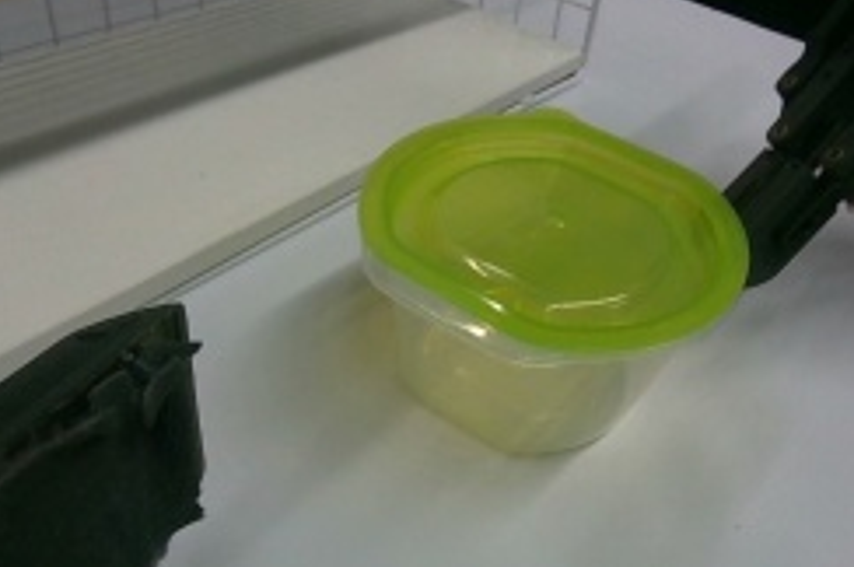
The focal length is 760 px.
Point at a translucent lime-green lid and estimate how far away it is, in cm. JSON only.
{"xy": [551, 225], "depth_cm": 22.6}
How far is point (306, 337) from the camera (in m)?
0.244
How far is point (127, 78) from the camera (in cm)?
32.2
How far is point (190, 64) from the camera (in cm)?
33.8
